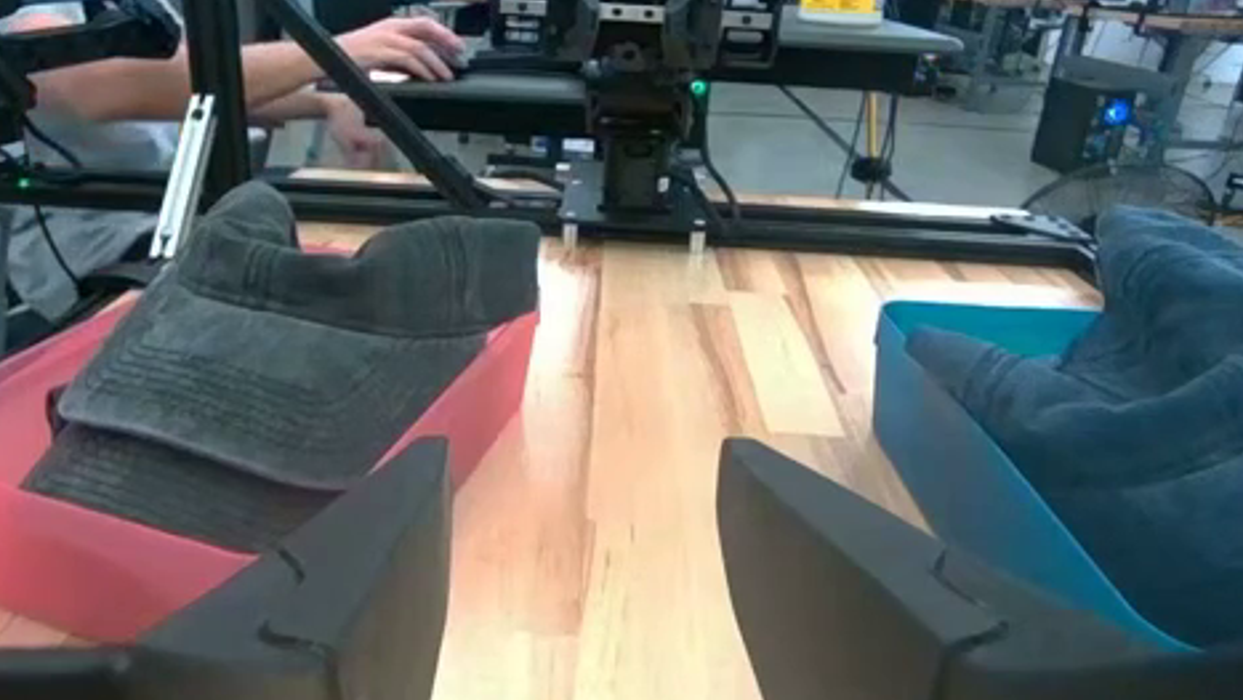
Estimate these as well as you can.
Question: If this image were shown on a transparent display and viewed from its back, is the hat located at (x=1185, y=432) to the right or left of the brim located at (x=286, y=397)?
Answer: left

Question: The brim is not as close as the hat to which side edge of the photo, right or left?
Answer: right

